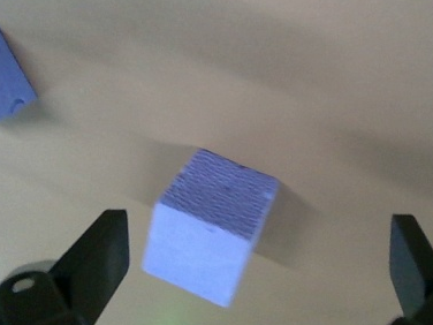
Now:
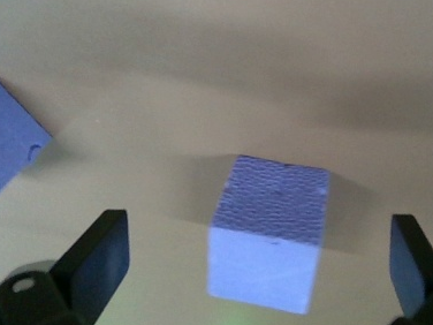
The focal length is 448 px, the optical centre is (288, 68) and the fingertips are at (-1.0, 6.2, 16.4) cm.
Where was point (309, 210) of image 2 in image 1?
[250, 209]
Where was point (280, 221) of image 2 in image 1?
[221, 212]
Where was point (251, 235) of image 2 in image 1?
[192, 218]
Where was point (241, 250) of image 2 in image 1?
[180, 231]
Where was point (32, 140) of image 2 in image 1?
[19, 94]
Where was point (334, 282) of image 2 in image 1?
[263, 291]
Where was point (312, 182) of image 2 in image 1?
[260, 186]
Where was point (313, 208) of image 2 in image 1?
[255, 208]
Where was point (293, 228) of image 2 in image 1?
[231, 221]
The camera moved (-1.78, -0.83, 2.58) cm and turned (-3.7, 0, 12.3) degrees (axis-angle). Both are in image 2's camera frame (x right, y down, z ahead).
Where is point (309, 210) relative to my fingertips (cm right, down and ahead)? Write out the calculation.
In image 1: (250, 209)
Lens distortion: small
Without the rotation = (250, 209) rotated by (3.7, 0, -12.3) degrees = (278, 183)
Shift in x = 278 - 309 = -31 px
Pixels from centre = 278 - 288 = -10 px
Depth = (focal length * move right - pixels from centre * move ahead) / shift = (448 * (-1.78) - (-10) * 2.58) / (-31) = (-797.44 - (-25.8)) / (-31) = -771.64 / (-31) = 24.9 cm
Right of the camera = (x - centre x) * depth / focal length = (309 - 288) * 24.9 / 448 = 1.2 cm
Down from the camera = (y - centre y) * depth / focal length = (210 - 68) * 24.9 / 448 = 7.9 cm
From the fingertips = (right, down, depth) - fingertips = (1.2, 7.9, 24.9) - (-1.0, 6.2, 16.4) = (2.2, 1.7, 8.5) cm
Between the fingers? no
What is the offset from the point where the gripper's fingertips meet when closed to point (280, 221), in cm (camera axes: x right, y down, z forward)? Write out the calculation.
In image 1: (221, 212)
Lens distortion: small
Without the rotation = (221, 212) rotated by (3.7, 0, -12.3) degrees = (251, 192)
Shift in x = 251 - 280 = -29 px
Pixels from centre = 251 - 288 = -37 px
Depth = (focal length * move right - pixels from centre * move ahead) / shift = (448 * (-1.78) - (-37) * 2.58) / (-29) = (-797.44 - (-95.46)) / (-29) = -701.98 / (-29) = 24.2 cm
Right of the camera = (x - centre x) * depth / focal length = (280 - 288) * 24.2 / 448 = -0.4 cm
Down from the camera = (y - centre y) * depth / focal length = (221 - 68) * 24.2 / 448 = 8.3 cm
From the fingertips = (right, down, depth) - fingertips = (-0.4, 8.3, 24.2) - (-1.0, 6.2, 16.4) = (0.6, 2.1, 7.8) cm
Between the fingers? no
